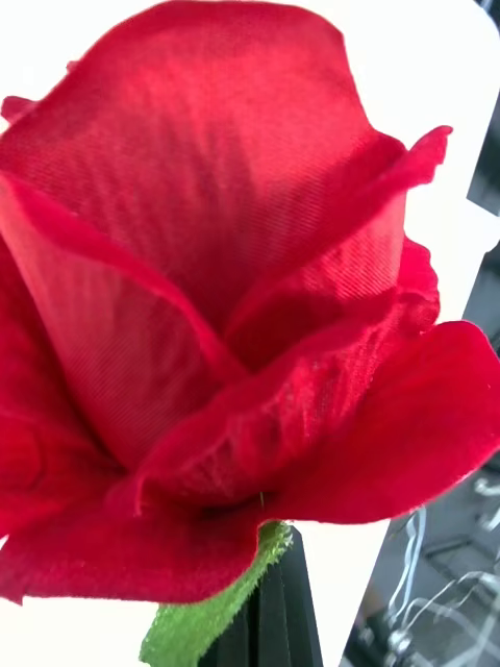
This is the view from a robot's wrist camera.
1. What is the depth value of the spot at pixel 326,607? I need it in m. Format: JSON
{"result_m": 0.301}
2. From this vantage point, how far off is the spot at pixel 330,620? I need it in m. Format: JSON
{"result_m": 0.299}
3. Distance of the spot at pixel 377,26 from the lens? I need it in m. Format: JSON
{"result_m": 0.292}
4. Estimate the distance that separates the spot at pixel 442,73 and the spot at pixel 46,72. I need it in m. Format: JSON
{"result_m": 0.311}
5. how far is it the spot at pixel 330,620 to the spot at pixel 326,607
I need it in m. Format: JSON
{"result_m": 0.009}
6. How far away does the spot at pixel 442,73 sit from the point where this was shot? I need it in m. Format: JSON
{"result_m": 0.339}
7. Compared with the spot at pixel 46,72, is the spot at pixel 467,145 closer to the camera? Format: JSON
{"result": false}
